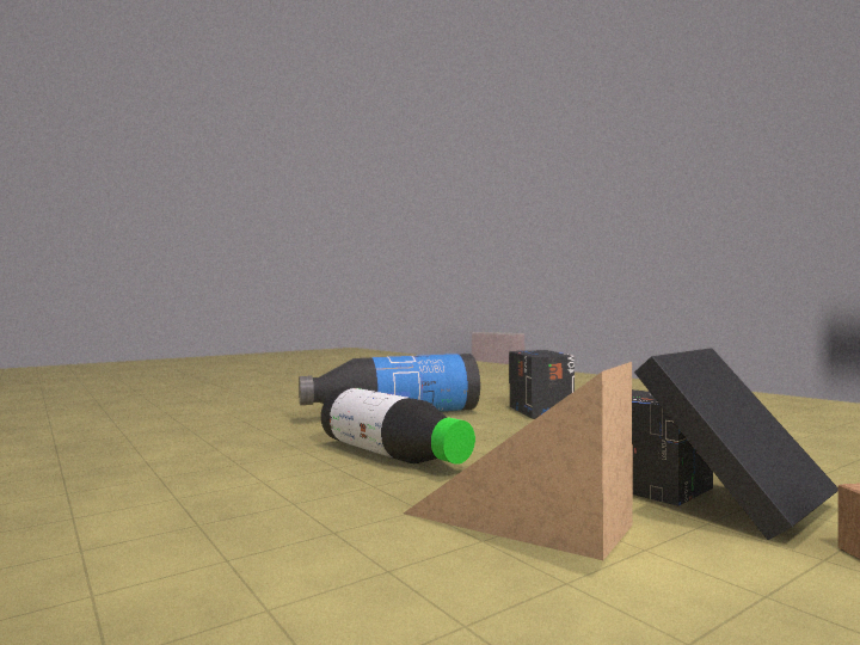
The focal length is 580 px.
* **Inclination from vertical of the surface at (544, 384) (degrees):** 0
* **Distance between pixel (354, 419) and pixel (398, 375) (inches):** 6
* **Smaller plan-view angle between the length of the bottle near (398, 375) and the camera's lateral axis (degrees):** 17
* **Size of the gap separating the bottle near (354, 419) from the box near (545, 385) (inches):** 6
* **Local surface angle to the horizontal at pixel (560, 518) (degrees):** 90
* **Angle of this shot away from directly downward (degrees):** 88
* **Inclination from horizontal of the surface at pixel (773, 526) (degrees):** 90
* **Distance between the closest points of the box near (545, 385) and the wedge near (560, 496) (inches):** 9
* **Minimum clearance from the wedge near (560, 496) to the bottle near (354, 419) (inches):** 1
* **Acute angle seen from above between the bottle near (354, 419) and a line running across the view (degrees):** 49
